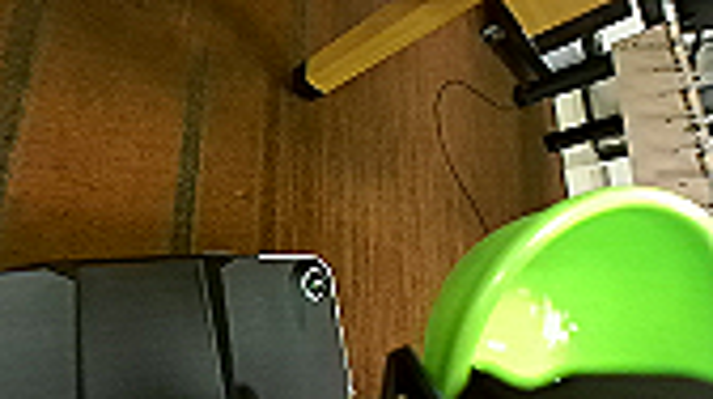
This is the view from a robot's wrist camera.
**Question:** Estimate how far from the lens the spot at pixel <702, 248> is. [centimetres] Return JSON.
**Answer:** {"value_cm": 15}

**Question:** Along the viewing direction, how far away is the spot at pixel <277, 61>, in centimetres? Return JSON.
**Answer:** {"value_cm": 112}

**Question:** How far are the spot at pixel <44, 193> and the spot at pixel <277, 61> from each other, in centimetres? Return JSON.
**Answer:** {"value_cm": 67}

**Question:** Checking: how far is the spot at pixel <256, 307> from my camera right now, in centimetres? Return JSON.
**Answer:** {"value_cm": 63}

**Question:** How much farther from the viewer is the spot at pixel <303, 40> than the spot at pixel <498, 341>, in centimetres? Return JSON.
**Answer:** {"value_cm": 103}

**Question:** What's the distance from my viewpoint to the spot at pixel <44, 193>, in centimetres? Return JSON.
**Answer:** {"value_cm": 66}

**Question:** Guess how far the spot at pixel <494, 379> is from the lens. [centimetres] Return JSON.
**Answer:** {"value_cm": 12}

